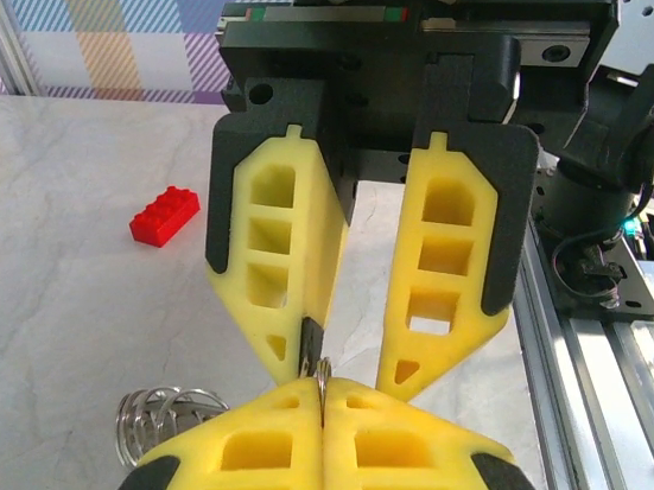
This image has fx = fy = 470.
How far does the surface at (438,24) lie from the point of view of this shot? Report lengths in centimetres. From the viewpoint of this photo, the surface at (438,24) is 10.5 cm away.
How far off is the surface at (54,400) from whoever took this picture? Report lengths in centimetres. From where the picture was taken, the surface at (54,400) is about 30.0 cm away.
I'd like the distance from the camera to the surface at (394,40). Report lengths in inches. Seen from the camera, the surface at (394,40) lies at a depth of 4.1 in.
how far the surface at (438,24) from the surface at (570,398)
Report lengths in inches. Straight-line distance, the surface at (438,24) to the surface at (570,398): 10.8 in.
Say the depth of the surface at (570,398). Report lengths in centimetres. Looking through the camera, the surface at (570,398) is about 29.8 cm away.
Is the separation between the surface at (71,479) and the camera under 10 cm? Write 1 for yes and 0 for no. 0
